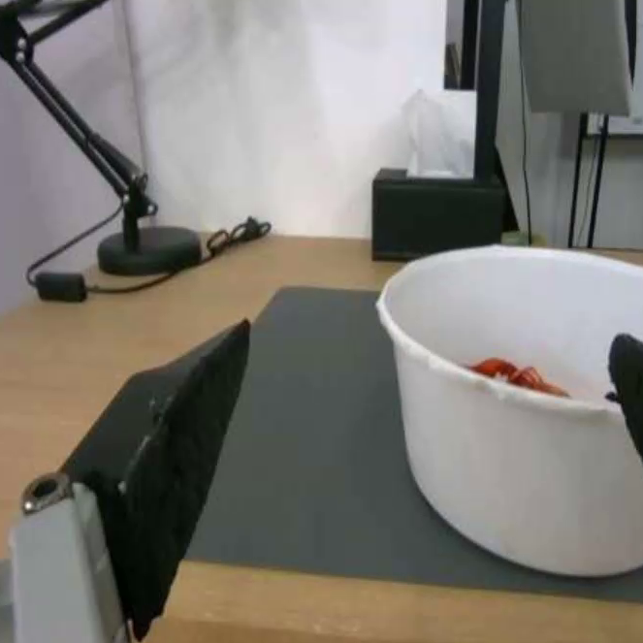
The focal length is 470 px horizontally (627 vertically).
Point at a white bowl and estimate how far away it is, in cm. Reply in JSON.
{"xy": [535, 473], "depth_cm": 23.4}
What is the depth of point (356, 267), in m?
0.719
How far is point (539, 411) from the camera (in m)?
0.217
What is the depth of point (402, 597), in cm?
25.7
